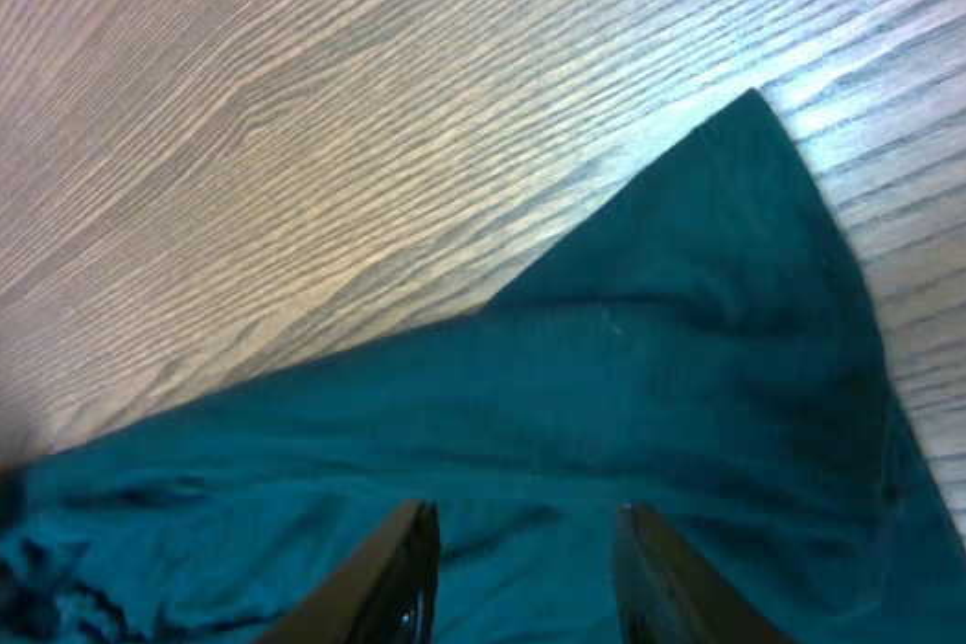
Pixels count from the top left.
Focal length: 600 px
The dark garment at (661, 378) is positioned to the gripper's right.
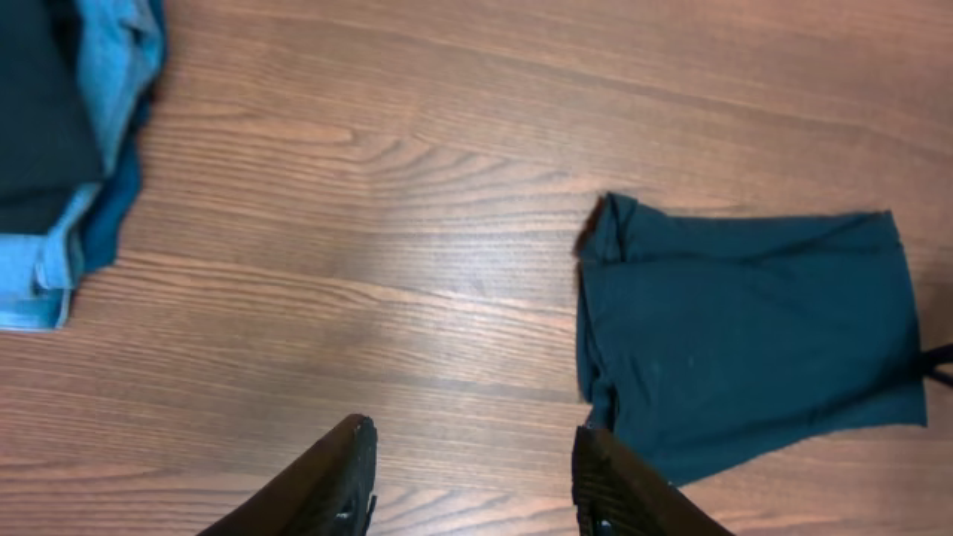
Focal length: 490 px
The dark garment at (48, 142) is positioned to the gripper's left.
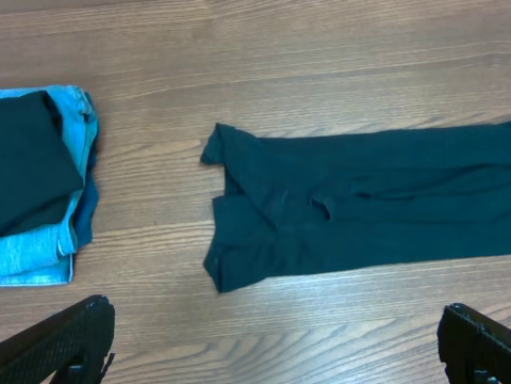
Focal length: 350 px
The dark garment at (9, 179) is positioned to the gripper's left.
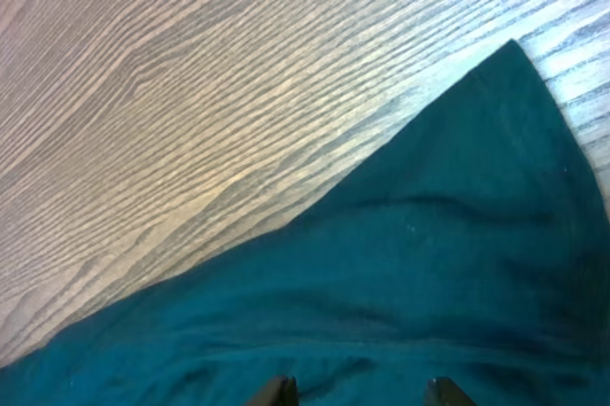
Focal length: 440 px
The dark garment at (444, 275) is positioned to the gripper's right.
